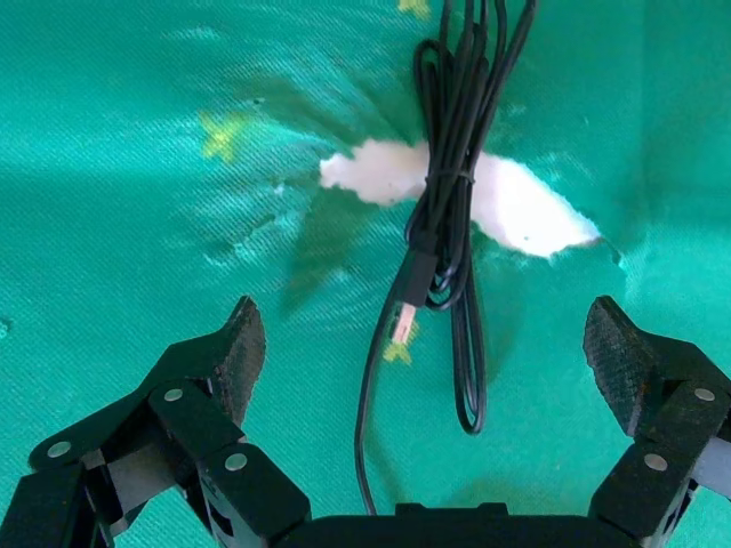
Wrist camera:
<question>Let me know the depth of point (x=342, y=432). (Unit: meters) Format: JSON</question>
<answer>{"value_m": 0.184}</answer>
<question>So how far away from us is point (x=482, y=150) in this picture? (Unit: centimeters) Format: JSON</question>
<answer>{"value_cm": 19.7}</answer>
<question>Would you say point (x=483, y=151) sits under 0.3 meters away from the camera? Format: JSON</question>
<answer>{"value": true}</answer>
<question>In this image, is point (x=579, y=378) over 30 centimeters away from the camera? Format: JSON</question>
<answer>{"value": false}</answer>
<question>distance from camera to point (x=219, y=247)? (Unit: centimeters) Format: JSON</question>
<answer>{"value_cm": 18.2}</answer>
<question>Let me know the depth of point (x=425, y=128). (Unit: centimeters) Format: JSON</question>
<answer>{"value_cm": 19.5}</answer>
